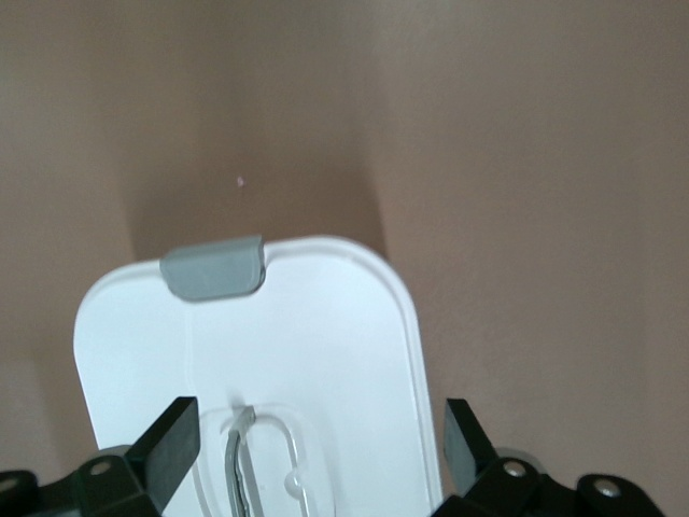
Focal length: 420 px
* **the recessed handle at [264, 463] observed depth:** 282 millimeters
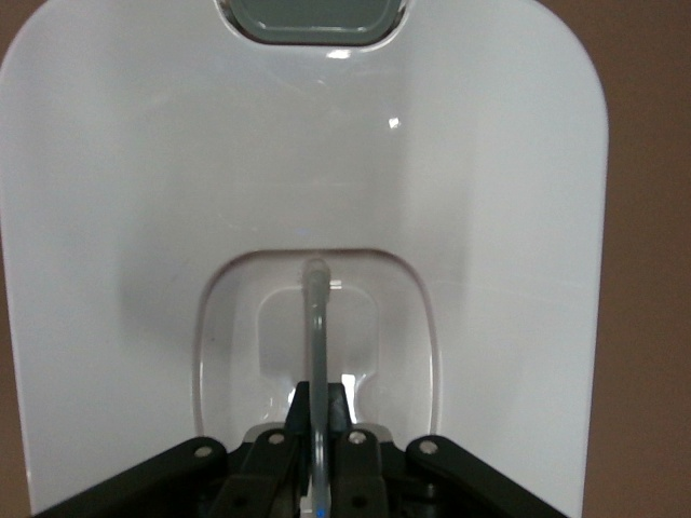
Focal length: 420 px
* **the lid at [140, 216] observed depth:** 164 millimeters
